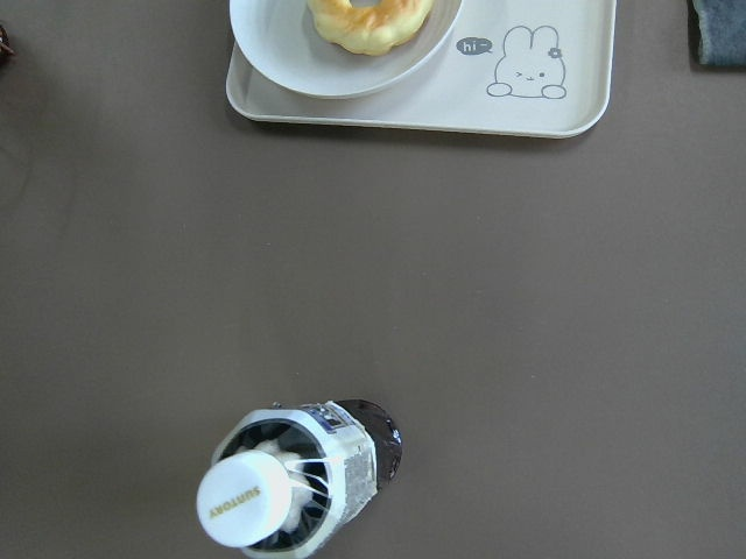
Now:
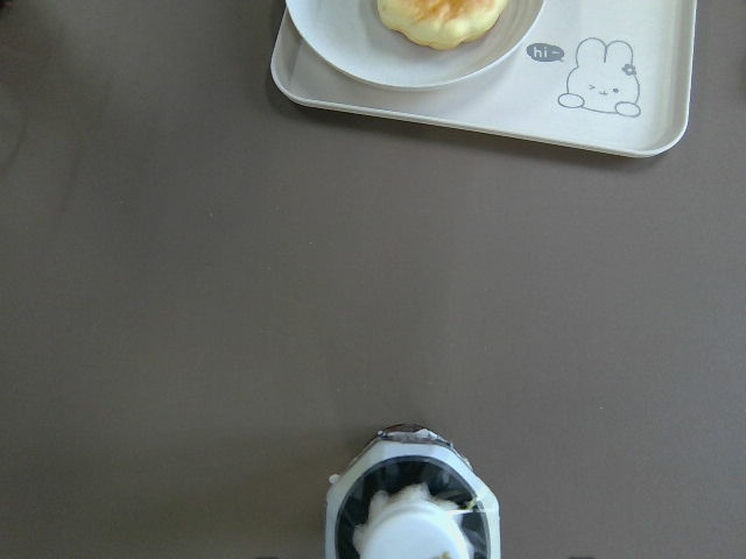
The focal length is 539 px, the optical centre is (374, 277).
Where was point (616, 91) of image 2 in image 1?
[542, 75]
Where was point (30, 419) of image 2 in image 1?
[48, 411]
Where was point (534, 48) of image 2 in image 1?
[463, 43]
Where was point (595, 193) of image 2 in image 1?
[523, 176]
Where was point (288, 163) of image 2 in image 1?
[247, 174]
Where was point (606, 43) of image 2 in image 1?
[532, 30]
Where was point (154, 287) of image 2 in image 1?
[140, 292]
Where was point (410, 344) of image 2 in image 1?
[357, 328]
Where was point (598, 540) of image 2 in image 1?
[530, 497]
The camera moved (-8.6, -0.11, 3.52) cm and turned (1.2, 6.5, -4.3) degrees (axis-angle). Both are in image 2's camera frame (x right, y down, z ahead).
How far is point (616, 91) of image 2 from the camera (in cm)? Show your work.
Same point in image 1: (542, 75)
Lens distortion: small
With the camera's turn undone = (542, 75) rotated by (-1.2, -6.5, 4.3) degrees = (490, 104)
Parallax in x = 490 − 616 = -126 px
Pixels from centre = 490 − 374 = 116 px
Depth = (focal length × move right − pixels from centre × move ahead) ÷ parallax = (539 × (-8.6) − 116 × 3.52) ÷ (-126) = (-4635.4 − 408.32) ÷ (-126) = -5043.72 ÷ (-126) = 40.0 cm
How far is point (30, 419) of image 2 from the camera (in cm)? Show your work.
Same point in image 1: (48, 411)
Lens distortion: small
With the camera's turn undone = (48, 411) rotated by (-1.2, -6.5, 4.3) degrees = (-55, 405)
Parallax in x = -55 − 30 = -85 px
Pixels from centre = -55 − 374 = -429 px
Depth = (focal length × move right − pixels from centre × move ahead) ÷ parallax = (539 × (-8.6) − (-429) × 3.52) ÷ (-85) = (-4635.4 − (-1510.08)) ÷ (-85) = -3125.32 ÷ (-85) = 36.8 cm
